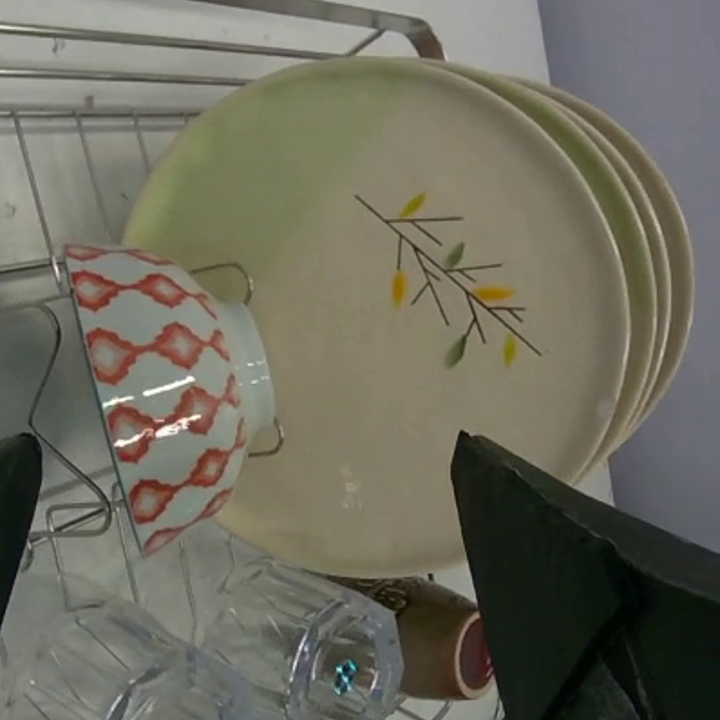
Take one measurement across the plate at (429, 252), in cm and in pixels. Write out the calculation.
Physical size ~ 17.1 cm
Opposite edges: (310, 63), (448, 473)
Size in pixels = sqrt((448 - 310)**2 + (473 - 63)**2) = 433 px
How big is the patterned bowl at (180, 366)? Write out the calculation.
Physical size ~ 8.9 cm
Opposite edges: (150, 253), (215, 511)
Size in pixels = sqrt((215 - 150)**2 + (511 - 253)**2) = 266 px
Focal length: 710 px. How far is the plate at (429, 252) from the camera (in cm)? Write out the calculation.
Depth = focal length * physical size / size in pixels = 710 * 17.1 / 433 = 28.0 cm
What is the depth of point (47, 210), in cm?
31.6
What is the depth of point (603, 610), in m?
0.085
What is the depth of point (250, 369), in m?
0.239
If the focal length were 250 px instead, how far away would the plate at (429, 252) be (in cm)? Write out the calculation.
Depth = focal length * physical size / size in pixels = 250 * 17.1 / 433 = 9.9 cm
